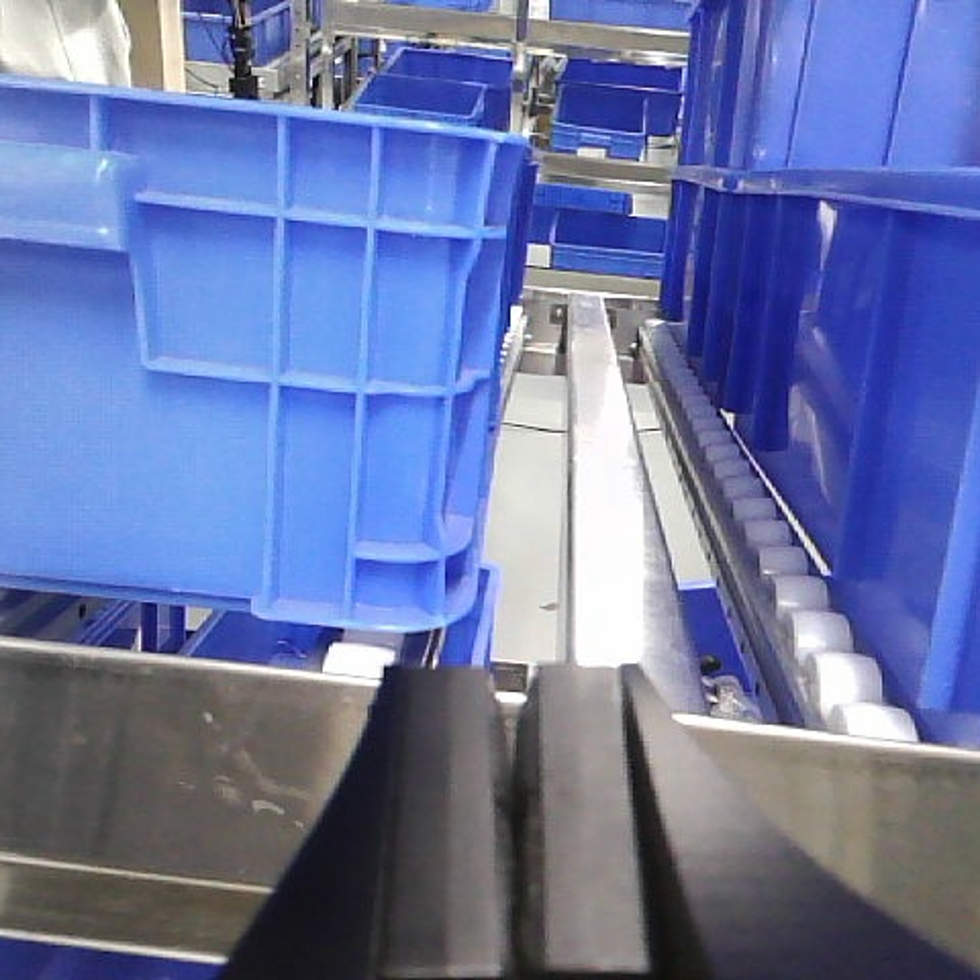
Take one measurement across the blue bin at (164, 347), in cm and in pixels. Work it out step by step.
Actual span: about 16.1 cm
Edges: (139, 596), (191, 99)
Span in pixels = sqrt((191 - 139)^2 + (596 - 99)^2) = 500 px
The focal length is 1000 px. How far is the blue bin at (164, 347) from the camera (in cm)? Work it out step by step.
Distance from the camera = focal length * actual span / span in pixels = 1000 * 16.1 / 500 = 32.2 cm
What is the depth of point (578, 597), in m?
0.40
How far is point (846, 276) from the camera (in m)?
0.44
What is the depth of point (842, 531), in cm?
39.8
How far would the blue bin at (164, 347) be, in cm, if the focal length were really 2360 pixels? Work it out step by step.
Distance from the camera = focal length * actual span / span in pixels = 2360 * 16.1 / 500 = 76.0 cm
